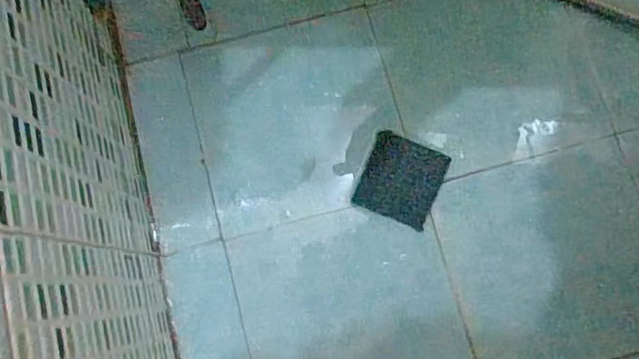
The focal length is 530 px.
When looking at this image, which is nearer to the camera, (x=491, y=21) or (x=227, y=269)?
(x=227, y=269)

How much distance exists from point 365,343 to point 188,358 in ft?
0.55

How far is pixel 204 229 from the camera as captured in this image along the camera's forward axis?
528 mm

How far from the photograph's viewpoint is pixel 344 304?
0.52 metres

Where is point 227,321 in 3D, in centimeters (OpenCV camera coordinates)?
(-8.8, 13.4, 50.7)

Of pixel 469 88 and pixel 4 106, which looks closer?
pixel 4 106

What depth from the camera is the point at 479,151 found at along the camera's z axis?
0.54 m

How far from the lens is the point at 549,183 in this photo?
0.53 m

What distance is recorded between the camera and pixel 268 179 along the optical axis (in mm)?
543

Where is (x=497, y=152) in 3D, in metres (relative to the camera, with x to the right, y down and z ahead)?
(0.180, -0.027, 0.540)

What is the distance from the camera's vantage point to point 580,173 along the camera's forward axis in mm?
534

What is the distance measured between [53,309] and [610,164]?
0.51 metres

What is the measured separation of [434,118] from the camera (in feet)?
1.81

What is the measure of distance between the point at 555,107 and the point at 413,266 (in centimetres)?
22.4

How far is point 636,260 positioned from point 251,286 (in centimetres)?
36.7

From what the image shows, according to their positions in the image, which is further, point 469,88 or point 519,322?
point 469,88

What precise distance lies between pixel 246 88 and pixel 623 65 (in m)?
0.40

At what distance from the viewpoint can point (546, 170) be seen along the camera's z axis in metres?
0.54

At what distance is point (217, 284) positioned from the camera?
0.52 metres

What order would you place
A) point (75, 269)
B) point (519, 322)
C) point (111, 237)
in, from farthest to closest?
point (519, 322)
point (111, 237)
point (75, 269)

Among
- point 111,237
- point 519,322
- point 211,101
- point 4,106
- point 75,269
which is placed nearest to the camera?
point 4,106

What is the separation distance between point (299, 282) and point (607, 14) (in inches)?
16.82

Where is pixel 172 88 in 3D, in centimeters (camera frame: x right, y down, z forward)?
(-15.3, -9.4, 55.5)
